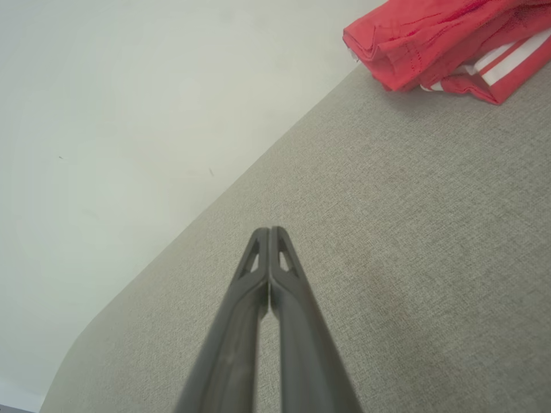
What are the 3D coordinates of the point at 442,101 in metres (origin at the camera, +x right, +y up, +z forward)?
(0.133, 0.084, 0.220)

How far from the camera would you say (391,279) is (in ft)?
0.541

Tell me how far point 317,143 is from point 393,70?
128 mm

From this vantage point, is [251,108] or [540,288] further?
[251,108]

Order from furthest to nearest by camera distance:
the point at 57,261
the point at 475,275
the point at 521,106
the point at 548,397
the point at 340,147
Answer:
the point at 57,261 > the point at 340,147 > the point at 521,106 > the point at 475,275 > the point at 548,397

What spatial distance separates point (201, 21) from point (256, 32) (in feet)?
0.297

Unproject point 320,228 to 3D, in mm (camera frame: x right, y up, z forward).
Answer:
(36, -18, 225)

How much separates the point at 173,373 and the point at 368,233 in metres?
0.202

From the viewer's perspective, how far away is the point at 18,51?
1.447 ft

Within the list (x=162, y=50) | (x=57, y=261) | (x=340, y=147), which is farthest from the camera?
(x=57, y=261)

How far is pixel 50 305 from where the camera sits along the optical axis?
770 mm

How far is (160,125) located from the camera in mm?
536

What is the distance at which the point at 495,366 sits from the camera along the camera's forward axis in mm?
115

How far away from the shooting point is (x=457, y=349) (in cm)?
12.7

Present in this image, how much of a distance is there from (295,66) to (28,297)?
2.933 ft

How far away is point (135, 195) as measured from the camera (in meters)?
0.613

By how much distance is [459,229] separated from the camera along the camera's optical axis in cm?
15.4

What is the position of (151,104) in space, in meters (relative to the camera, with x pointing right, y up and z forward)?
(-0.228, 0.187, 0.513)

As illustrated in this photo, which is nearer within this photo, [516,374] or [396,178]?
[516,374]

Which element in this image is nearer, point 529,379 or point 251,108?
point 529,379

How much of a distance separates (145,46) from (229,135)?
0.202 m

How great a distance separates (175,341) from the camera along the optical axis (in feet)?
0.862

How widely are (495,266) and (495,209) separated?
33 millimetres
